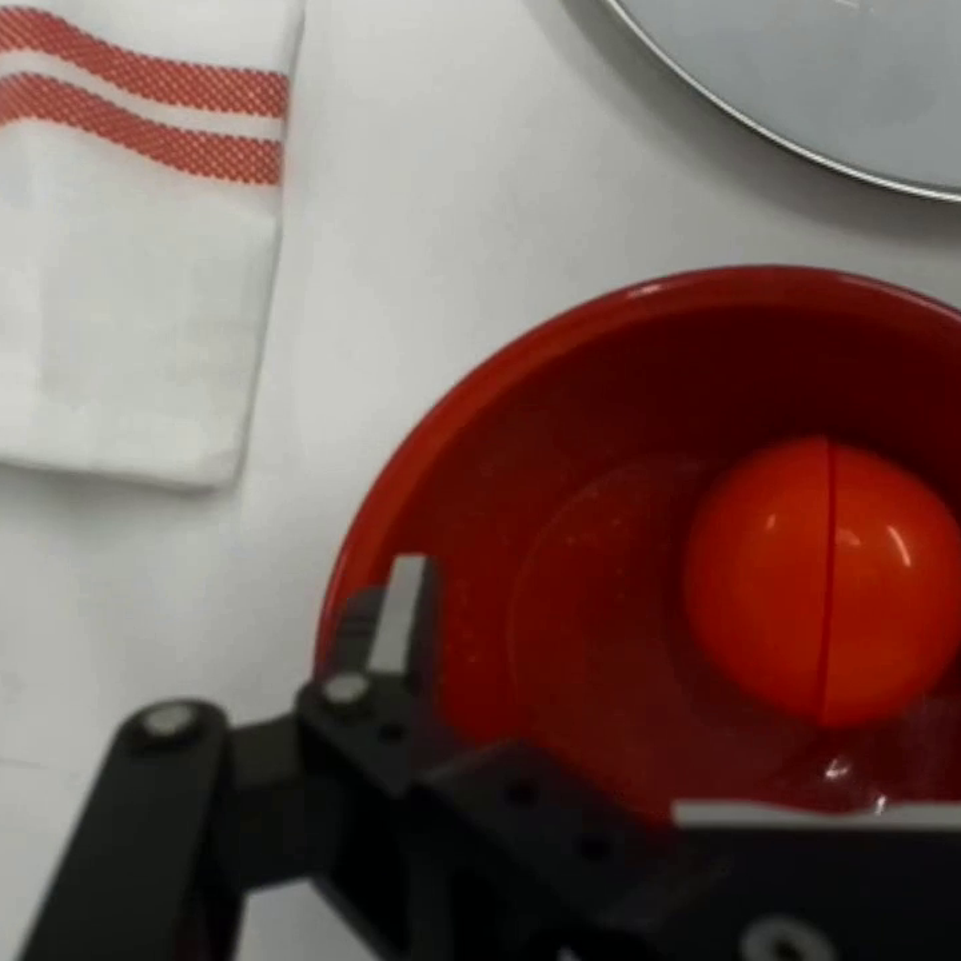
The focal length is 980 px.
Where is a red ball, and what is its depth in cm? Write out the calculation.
Location: (829, 582)
Edges: (767, 701), (887, 462)
Size in pixels = sqrt((887 - 767)^2 + (701 - 462)^2) = 267 px
Actual size: about 5.4 cm
Depth = focal length * actual size / size in pixels = 980 * 5.4 / 267 = 19.8 cm
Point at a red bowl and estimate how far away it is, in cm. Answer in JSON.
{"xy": [545, 478], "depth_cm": 22.0}
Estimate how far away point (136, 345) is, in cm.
21.1
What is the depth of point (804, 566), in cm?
19.1
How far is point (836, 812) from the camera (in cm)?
23.2
